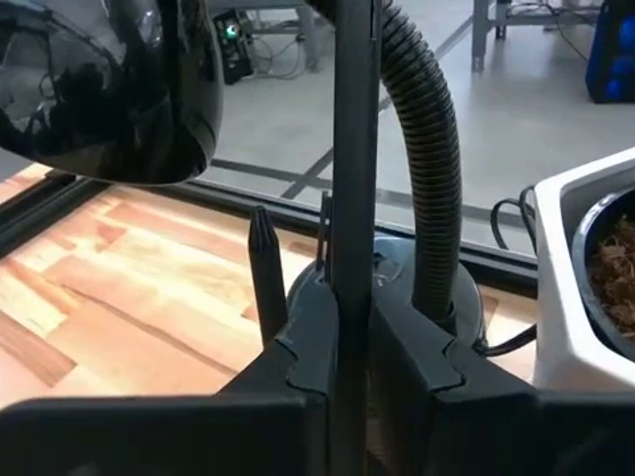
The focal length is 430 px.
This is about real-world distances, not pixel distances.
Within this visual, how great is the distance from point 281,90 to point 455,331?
286.9 cm

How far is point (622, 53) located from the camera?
1.835 m

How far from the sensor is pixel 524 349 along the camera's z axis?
25.6 cm

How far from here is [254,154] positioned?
2280 mm

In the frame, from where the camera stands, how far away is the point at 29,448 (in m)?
0.036

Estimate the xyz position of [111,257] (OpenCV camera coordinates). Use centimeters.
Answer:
(-19.4, 1.8, 40.5)

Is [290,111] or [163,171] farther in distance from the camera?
[290,111]

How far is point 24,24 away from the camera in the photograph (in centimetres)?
15.7

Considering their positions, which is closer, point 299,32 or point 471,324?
point 471,324

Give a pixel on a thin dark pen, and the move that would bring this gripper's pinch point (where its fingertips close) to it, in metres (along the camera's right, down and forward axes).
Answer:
(353, 159), offset (-0.003, -0.035, -0.017)

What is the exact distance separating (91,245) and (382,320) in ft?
1.370

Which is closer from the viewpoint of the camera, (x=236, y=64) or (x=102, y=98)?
(x=102, y=98)

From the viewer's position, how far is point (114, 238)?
1.412 feet

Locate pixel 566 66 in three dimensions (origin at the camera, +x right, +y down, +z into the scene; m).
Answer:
(1.416, -0.972, 2.418)

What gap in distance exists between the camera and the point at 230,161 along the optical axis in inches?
89.17

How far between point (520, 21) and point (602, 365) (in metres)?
3.025

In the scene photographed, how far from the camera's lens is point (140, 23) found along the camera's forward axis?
166 mm

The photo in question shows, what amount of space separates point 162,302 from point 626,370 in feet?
1.036
